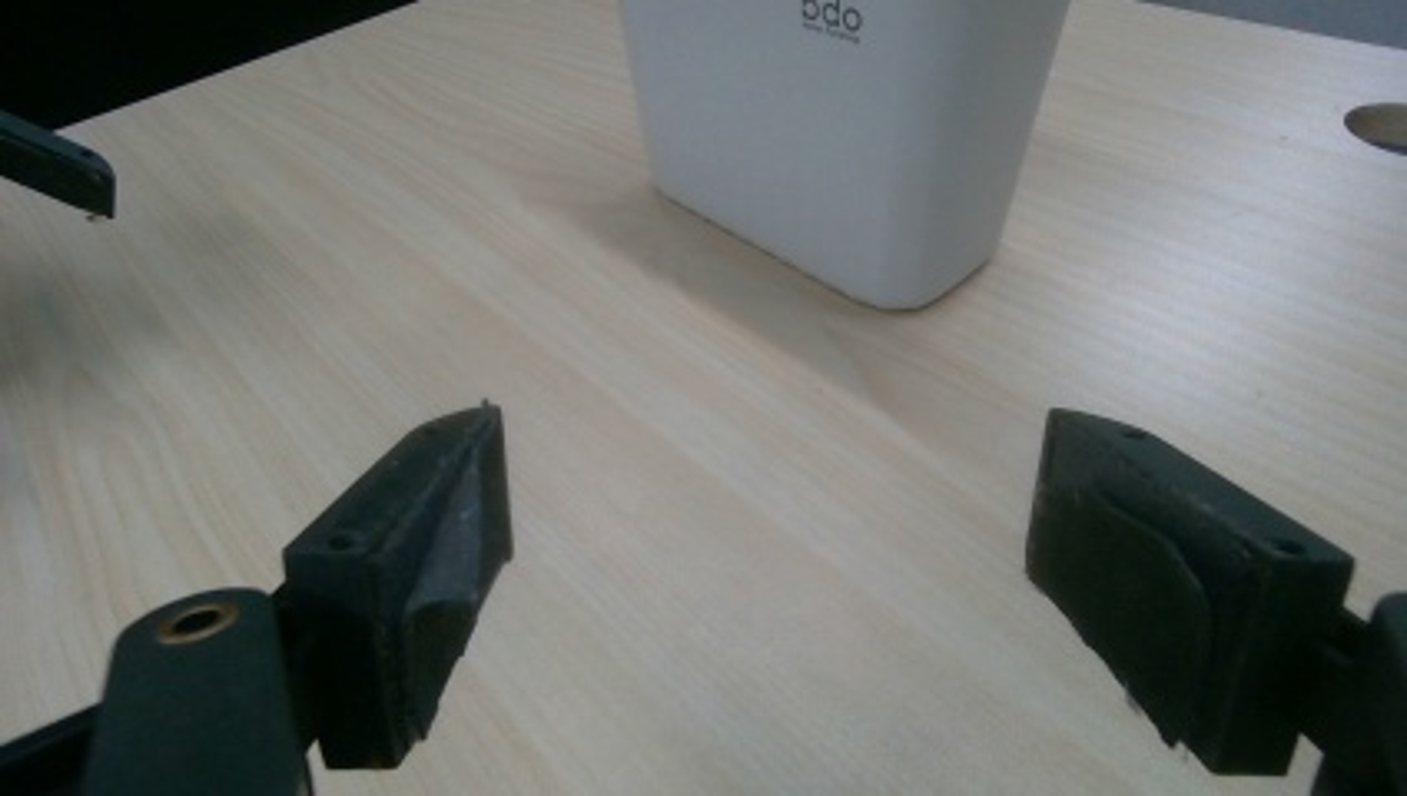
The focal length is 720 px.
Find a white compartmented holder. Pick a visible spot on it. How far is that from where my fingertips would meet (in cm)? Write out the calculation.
Where the fingertips would meet: at (758, 453), depth ~ 11.2 cm
White compartmented holder: at (837, 111), depth ~ 20.5 cm
Ahead = object depth - fingertip depth = 20.5 - 11.2 = 9.3 cm
Right of the fingertips ~ 3.0 cm
Down from the fingertips ~ -9.1 cm
Total distance = sqrt(ahead**2 + right**2 + down**2) = sqrt(9.3**2 + 3.0**2 + (-9.1)**2) = 13.4 cm
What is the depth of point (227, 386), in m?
0.256
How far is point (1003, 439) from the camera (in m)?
0.212
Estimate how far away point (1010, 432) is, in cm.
21.4
